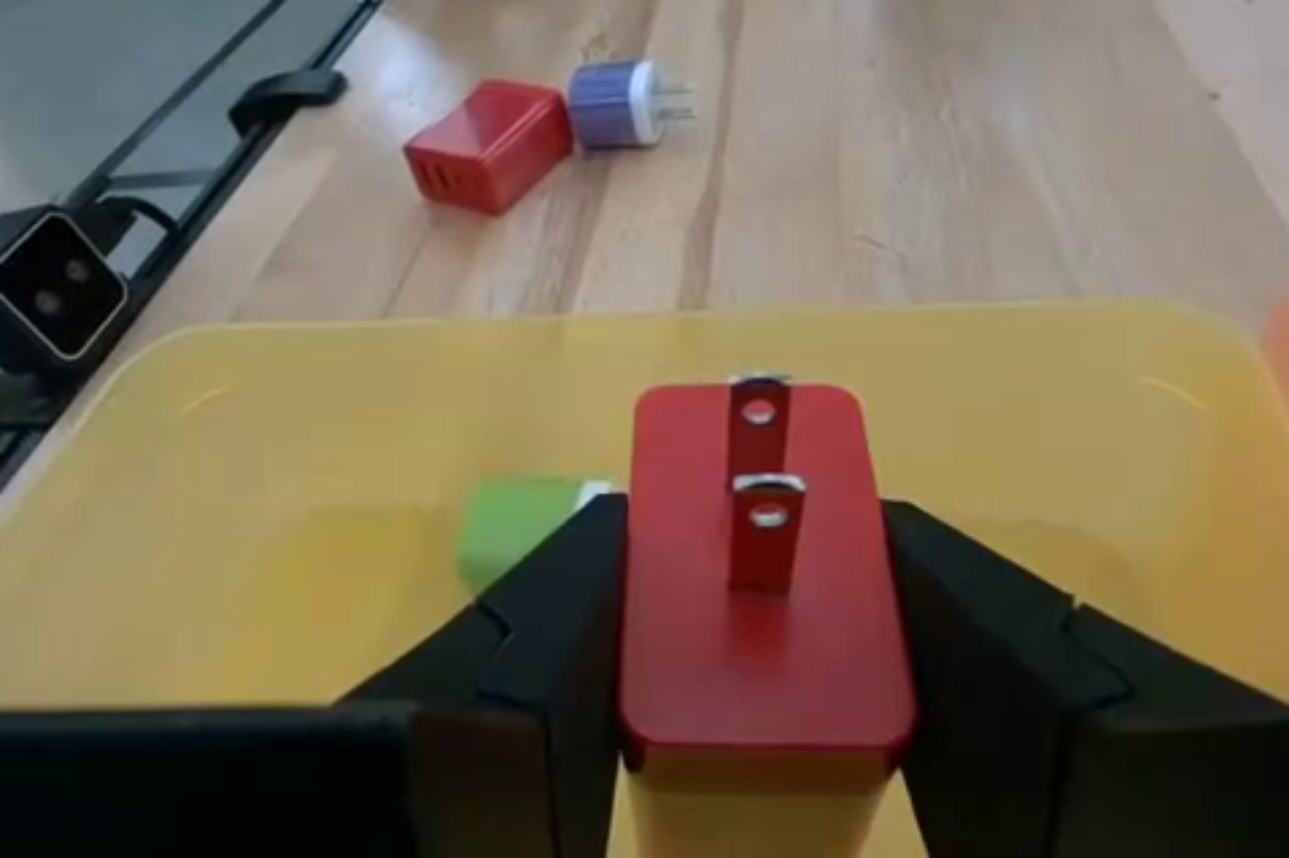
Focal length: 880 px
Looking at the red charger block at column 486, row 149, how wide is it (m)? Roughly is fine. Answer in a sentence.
For the red charger block at column 486, row 149, the width is 0.05 m.
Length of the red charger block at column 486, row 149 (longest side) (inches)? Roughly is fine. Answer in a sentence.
The real-world length of the red charger block at column 486, row 149 comes to approximately 3 in.
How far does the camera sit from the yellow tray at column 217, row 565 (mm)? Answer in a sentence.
The yellow tray at column 217, row 565 appears at a camera distance of 237 mm.
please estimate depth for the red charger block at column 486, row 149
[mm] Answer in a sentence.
Relative to the camera, the red charger block at column 486, row 149 sits at a depth of 338 mm.
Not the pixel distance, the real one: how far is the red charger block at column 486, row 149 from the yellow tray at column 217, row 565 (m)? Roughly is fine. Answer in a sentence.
The vector from the red charger block at column 486, row 149 to the yellow tray at column 217, row 565 has a length of 0.18 m.
